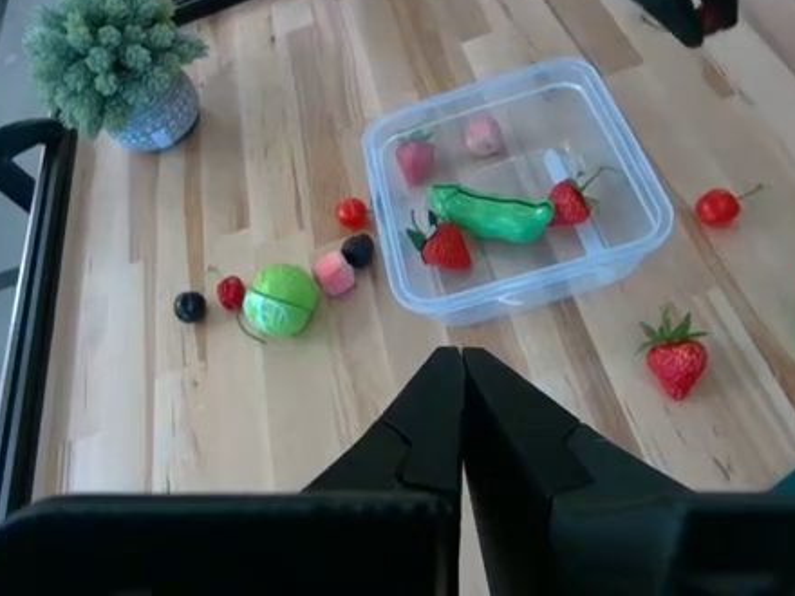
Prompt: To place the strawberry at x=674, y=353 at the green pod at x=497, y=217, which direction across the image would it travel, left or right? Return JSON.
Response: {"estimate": "left"}

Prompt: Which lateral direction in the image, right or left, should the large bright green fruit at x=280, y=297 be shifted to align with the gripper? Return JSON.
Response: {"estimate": "right"}

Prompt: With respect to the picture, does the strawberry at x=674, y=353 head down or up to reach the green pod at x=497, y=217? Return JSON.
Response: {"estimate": "up"}

